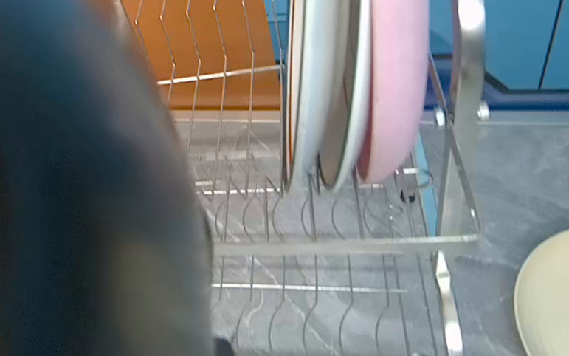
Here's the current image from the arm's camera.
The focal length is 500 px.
1. Camera-to-spot at pixel (567, 19) range? No need to be exact.
approximately 616mm
2. How far are the spot at pixel (392, 72) and the spot at pixel (454, 12) from each other? No need to be exact.
approximately 65mm
3. Of the spot at pixel (339, 171) and the spot at pixel (392, 72), which lies nearer to the camera?
the spot at pixel (392, 72)
4. 400mm — is the spot at pixel (500, 294) closer than that to the camera? Reply YES or NO.
NO
